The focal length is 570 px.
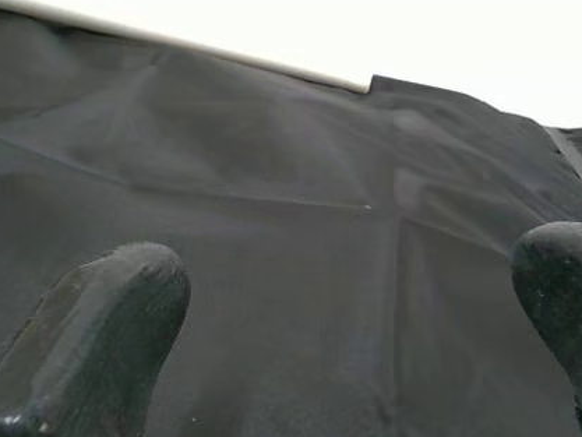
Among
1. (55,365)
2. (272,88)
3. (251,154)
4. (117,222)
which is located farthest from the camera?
(272,88)

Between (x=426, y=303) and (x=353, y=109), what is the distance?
0.242 metres

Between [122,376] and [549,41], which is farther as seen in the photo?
[549,41]

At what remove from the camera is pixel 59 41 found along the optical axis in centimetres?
47.5

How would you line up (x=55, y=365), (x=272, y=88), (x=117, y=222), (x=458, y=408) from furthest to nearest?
(x=272, y=88)
(x=117, y=222)
(x=458, y=408)
(x=55, y=365)

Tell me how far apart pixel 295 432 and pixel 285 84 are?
1.107 ft

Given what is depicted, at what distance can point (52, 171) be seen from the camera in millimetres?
260

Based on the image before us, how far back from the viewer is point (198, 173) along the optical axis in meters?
0.285

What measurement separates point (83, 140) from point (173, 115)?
74mm

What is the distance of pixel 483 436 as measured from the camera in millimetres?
163

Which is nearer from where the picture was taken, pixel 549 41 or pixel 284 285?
pixel 284 285

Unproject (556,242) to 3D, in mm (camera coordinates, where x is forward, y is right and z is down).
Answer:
(90, 43, 4)

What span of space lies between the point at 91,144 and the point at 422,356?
0.199 m

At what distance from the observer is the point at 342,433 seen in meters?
0.156

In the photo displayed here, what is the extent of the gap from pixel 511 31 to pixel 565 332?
0.497 meters

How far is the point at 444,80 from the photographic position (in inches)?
21.27

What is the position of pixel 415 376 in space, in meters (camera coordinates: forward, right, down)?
(0.179, 0.039, 0.050)

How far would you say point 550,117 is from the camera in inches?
21.16

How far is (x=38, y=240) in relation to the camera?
0.209 m

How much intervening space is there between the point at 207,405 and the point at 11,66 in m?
0.329

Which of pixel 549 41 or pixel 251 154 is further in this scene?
pixel 549 41

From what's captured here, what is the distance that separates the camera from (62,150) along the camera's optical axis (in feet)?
0.922

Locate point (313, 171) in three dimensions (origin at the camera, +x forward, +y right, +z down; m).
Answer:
(0.308, 0.012, -0.026)
